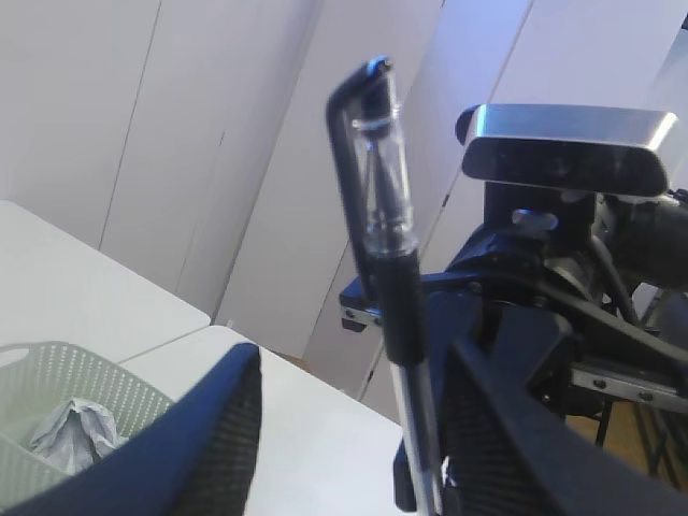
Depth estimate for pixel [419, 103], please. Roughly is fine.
196 centimeters

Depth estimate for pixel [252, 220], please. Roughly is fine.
221 centimeters

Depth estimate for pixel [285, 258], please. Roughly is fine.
221 centimeters

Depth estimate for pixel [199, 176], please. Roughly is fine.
181 centimeters

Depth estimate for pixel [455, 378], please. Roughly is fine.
11 centimeters

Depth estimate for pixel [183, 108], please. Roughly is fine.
160 centimeters

